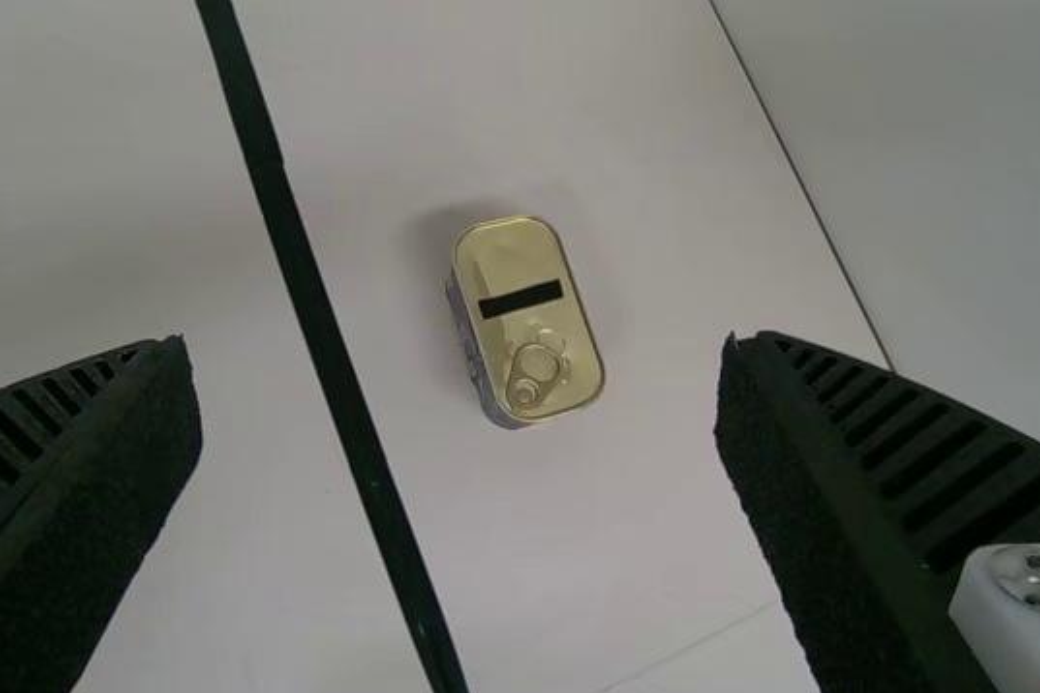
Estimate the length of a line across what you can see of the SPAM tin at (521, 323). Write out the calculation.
Physical size: about 10.1 cm
Edges: (487, 220), (552, 417)
Apparent size = sqrt((552 - 487)^2 + (417 - 220)^2) = 207 px
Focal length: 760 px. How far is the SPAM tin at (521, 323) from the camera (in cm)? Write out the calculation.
Depth = focal length * physical size / apparent size = 760 * 10.1 / 207 = 37.1 cm
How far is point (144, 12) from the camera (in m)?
0.420
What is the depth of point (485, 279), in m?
0.370
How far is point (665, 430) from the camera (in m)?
0.417
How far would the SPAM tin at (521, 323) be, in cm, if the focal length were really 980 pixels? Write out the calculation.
Depth = focal length * physical size / apparent size = 980 * 10.1 / 207 = 47.8 cm
